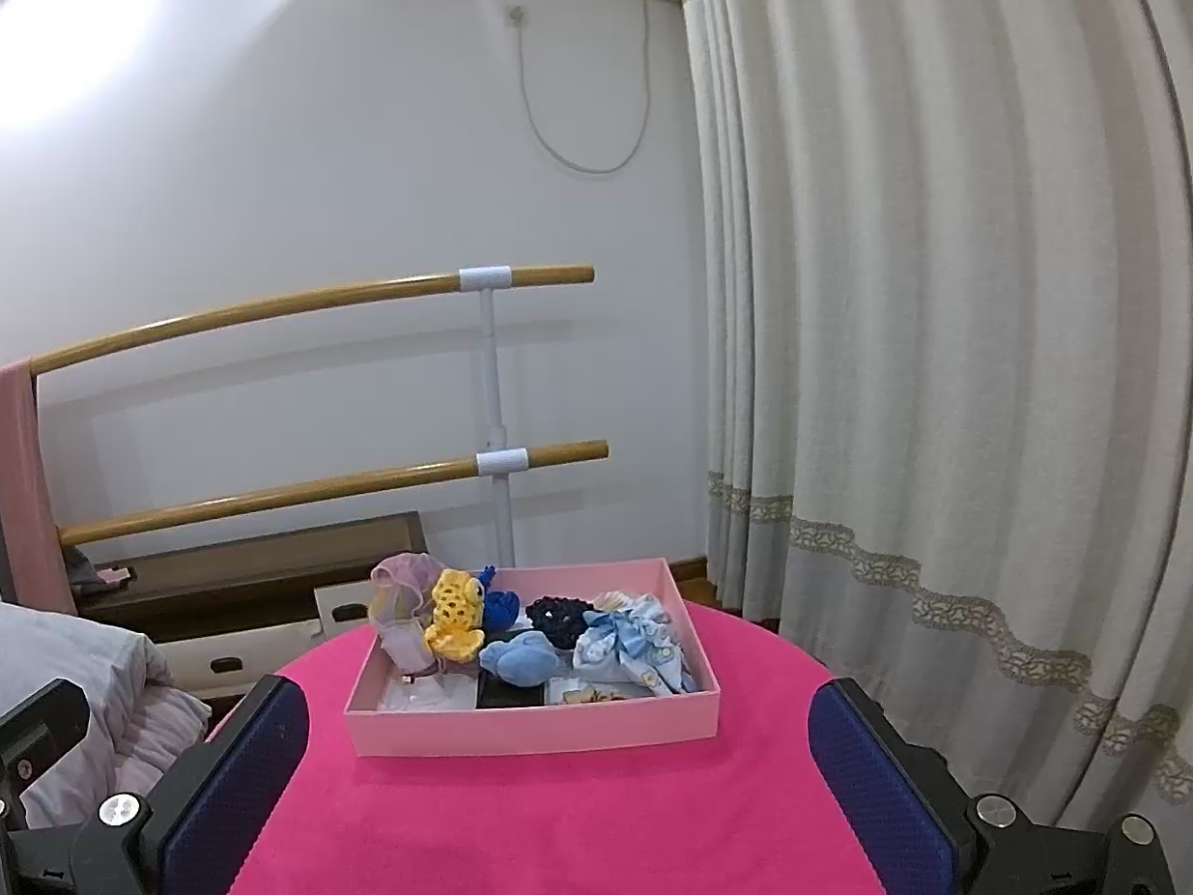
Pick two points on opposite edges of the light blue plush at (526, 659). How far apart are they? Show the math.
Real size ≈ 5.3 cm
Endpoints: (490, 672), (554, 650)
Size in the image = √((554 − 490)² + (672 − 650)²) = 68 px
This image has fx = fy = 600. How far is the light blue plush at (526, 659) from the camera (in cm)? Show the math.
Depth = focal length × real size ÷ size in the image = 600 × 5.3 ÷ 68 = 46.8 cm
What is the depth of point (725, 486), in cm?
181.1
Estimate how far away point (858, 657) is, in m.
1.365
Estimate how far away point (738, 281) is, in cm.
149.7
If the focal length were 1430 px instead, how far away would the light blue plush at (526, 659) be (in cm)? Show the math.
Depth = focal length × real size ÷ size in the image = 1430 × 5.3 ÷ 68 = 111.5 cm
